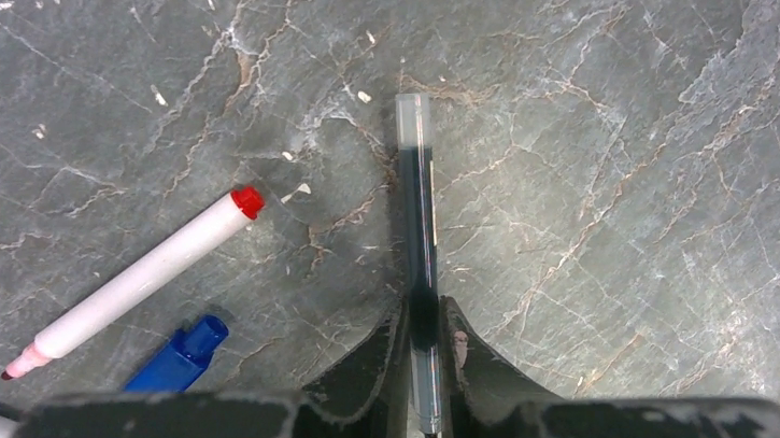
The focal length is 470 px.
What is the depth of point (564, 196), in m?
0.155
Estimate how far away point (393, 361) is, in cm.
9.3
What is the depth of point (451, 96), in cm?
13.8
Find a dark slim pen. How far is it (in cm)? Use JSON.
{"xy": [419, 205], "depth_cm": 13.4}
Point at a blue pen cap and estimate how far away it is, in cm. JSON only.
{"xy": [176, 355], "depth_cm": 12.9}
